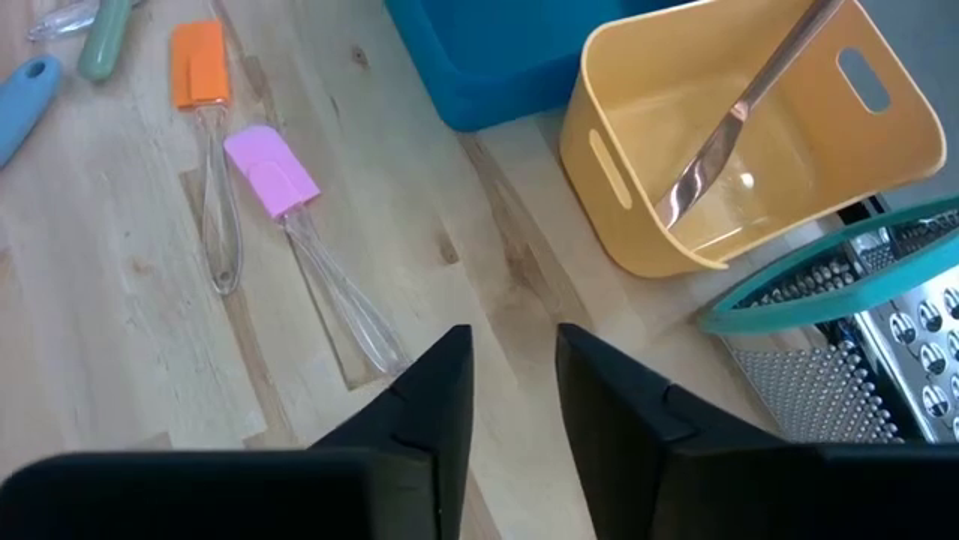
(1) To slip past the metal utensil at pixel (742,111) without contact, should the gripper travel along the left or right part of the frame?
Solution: left
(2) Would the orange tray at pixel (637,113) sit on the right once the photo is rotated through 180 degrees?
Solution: no
